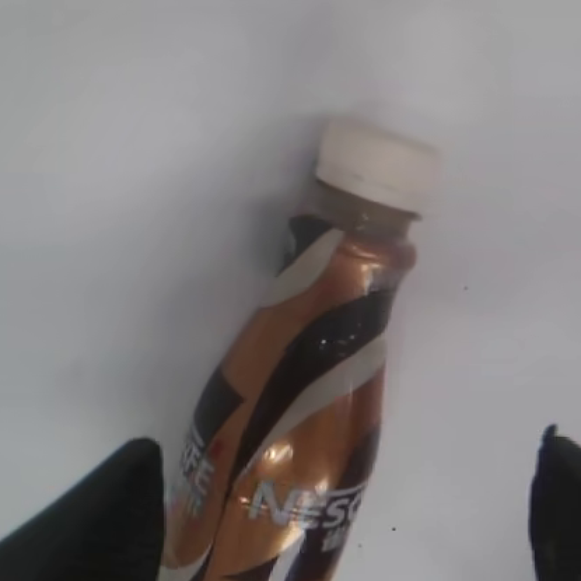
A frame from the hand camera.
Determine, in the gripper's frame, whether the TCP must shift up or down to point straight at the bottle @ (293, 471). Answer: down
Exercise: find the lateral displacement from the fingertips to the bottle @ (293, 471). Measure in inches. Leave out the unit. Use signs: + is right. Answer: -0.6
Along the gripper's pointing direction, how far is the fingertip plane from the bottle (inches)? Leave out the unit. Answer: 2.3
